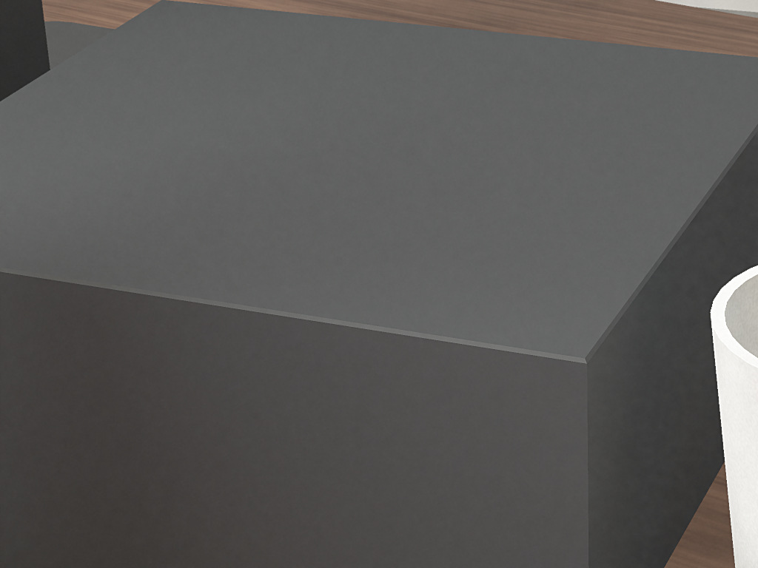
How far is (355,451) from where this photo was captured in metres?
0.52

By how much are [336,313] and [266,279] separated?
1.05 inches

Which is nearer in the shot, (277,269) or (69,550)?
(277,269)

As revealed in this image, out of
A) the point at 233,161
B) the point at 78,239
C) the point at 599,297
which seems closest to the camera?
the point at 599,297

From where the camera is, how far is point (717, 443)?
605 mm

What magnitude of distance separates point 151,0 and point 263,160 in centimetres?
45.1

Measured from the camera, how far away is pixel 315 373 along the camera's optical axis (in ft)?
1.68

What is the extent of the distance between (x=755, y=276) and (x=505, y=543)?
0.283 feet

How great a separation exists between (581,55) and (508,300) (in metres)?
0.17

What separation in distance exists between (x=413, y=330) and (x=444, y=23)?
49.7 cm

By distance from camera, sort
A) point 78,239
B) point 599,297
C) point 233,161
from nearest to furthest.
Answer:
point 599,297, point 78,239, point 233,161

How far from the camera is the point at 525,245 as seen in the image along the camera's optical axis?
0.54 meters

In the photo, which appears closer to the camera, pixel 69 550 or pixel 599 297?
pixel 599 297

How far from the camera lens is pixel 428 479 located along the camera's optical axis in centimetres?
51.1

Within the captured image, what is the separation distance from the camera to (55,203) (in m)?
0.57

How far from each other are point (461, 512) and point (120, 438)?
9.3 centimetres

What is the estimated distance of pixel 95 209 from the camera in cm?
56.9

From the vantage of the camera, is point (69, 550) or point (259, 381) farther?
point (69, 550)

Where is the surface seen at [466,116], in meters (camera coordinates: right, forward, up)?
(0.025, 0.616, 0.048)

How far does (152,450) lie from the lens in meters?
0.54

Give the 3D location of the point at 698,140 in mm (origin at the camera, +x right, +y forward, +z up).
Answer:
(87, 592, 39)

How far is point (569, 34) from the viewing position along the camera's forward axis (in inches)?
37.57

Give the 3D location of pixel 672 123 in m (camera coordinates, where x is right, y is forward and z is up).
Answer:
(0.082, 0.604, 0.045)
